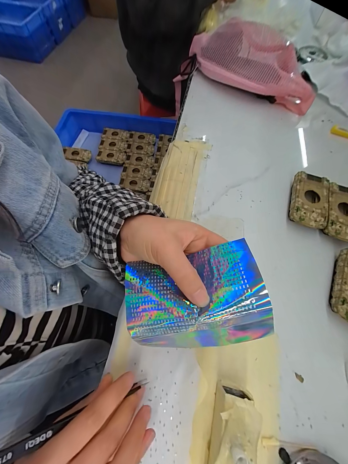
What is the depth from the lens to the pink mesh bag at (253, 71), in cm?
39.5
